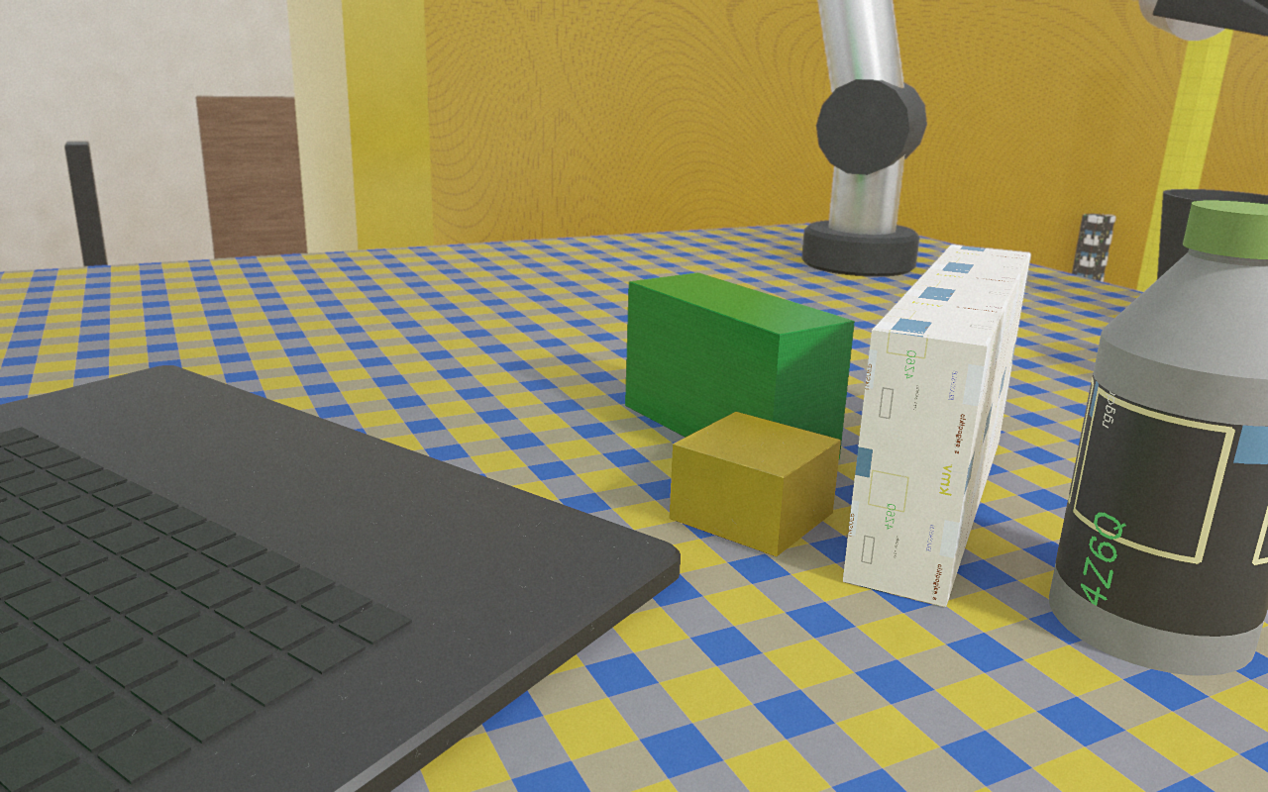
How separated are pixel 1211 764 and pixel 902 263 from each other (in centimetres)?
64.7

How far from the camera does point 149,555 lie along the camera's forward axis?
1.131 ft

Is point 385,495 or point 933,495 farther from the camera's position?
point 385,495

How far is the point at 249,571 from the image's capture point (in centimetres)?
33.6

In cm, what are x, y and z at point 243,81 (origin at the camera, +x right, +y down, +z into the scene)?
(-160.4, -129.1, 399.1)

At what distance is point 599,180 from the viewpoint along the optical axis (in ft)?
14.866

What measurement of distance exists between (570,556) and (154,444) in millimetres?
216

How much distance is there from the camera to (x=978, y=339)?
323mm

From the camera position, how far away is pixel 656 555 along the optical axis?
357 mm

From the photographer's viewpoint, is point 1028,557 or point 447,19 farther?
point 447,19

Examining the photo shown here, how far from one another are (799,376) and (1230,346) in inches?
7.30

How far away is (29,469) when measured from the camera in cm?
40.9

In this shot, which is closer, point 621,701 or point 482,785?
point 482,785

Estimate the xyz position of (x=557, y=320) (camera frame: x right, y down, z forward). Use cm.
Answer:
(-5.6, -5.5, 70.7)

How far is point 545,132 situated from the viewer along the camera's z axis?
15.083 ft

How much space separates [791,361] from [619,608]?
0.157m

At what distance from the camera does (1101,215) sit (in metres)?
3.549
